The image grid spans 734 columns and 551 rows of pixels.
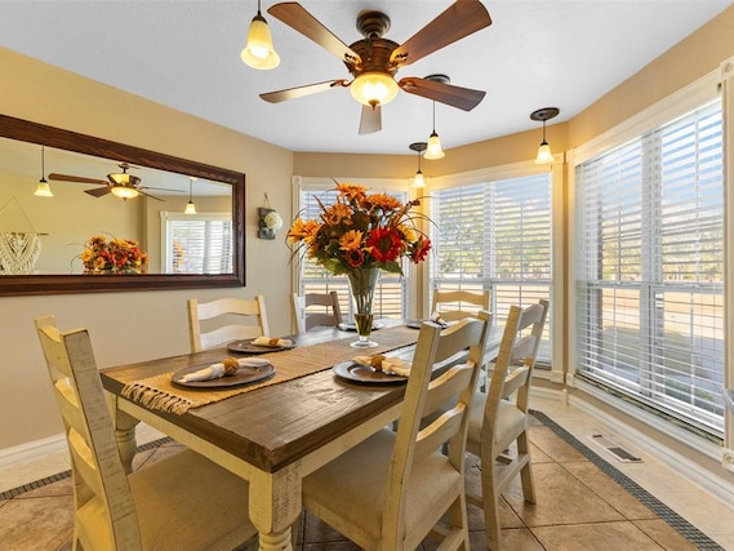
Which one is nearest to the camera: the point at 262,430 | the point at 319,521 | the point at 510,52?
the point at 262,430

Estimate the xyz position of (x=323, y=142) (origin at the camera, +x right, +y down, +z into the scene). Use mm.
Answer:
(-440, -1323, 3542)

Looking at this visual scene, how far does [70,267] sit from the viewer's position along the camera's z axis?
7.44ft

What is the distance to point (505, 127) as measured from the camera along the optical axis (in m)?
3.22

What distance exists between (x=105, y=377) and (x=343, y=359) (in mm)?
894

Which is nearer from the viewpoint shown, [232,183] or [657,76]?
[657,76]

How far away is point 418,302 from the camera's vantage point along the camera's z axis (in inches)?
153

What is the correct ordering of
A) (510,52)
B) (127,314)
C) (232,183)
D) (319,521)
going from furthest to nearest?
1. (232,183)
2. (127,314)
3. (510,52)
4. (319,521)

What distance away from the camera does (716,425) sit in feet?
6.36

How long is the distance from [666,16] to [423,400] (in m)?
2.34

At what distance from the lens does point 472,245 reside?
3643 mm

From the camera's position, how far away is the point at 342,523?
104 centimetres

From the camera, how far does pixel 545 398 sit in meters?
3.22

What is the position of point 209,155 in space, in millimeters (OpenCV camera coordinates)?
(-1365, -1040, 3051)

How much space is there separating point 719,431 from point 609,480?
60cm

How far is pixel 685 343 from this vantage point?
2.14 metres

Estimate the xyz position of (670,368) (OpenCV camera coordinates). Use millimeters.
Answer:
(1836, 563, 2228)

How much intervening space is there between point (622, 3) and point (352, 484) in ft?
7.94

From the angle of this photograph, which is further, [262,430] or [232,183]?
[232,183]

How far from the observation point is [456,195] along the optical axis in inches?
148

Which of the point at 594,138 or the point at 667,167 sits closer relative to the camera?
the point at 667,167

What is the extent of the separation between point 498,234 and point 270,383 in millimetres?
2902

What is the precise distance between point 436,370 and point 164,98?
2.74 m
